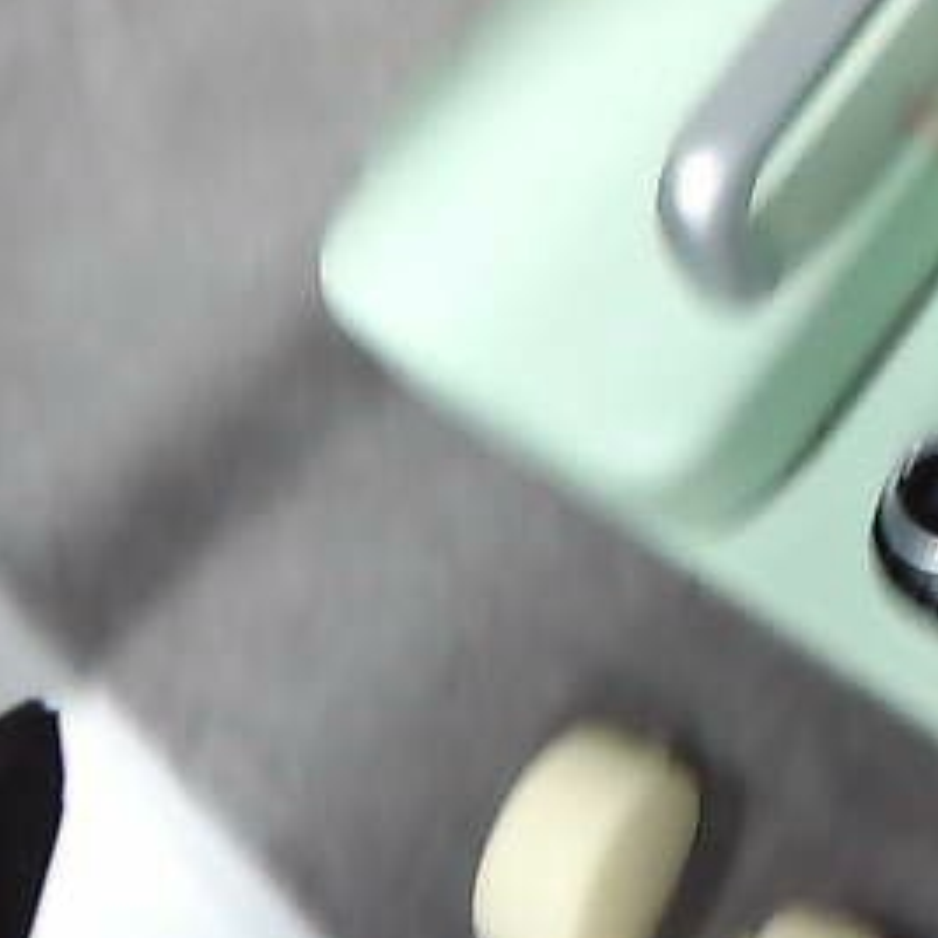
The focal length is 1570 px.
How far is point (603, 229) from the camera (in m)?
0.404
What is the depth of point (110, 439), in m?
0.602
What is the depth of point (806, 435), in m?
0.378
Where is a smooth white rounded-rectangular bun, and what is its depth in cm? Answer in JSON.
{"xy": [586, 855], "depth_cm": 38.2}
